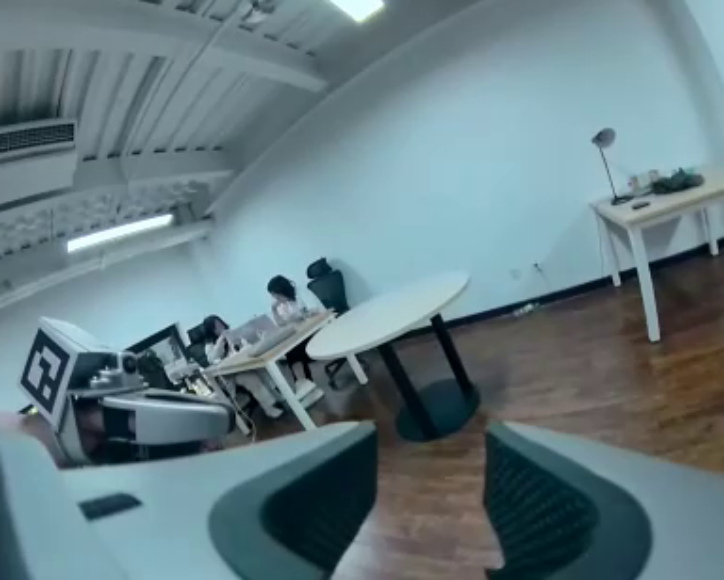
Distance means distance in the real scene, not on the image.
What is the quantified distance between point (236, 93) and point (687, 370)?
3991 mm

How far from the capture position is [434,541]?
2.930ft

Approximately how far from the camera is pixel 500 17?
5.057 feet

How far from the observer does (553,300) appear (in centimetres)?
213.0

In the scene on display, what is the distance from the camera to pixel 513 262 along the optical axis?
221.9 cm

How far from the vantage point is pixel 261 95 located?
2.632 meters

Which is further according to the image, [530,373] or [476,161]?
[476,161]

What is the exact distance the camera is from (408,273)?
2790 millimetres

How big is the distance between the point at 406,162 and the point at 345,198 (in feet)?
2.444

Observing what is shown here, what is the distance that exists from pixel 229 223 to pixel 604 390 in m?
4.498

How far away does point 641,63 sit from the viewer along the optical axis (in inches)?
43.49

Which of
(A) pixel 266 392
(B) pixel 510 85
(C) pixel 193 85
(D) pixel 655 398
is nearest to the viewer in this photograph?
(D) pixel 655 398

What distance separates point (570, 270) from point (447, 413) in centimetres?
159.6

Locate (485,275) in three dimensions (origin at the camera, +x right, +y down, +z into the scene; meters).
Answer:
(1.109, -0.125, 2.394)

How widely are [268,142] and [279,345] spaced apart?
2.304 m

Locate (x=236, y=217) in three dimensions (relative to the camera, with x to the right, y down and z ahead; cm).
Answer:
(-175.1, -97.4, 384.4)

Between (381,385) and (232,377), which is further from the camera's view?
(232,377)

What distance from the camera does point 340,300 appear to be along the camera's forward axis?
10.483ft

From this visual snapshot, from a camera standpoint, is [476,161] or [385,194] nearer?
[476,161]

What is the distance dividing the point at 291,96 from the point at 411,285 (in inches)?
94.80

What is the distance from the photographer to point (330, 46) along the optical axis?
2228mm

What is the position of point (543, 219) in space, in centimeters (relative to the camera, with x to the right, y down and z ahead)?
(147.0, -58.6, 196.5)

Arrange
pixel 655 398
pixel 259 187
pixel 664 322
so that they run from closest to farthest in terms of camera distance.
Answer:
pixel 655 398
pixel 664 322
pixel 259 187
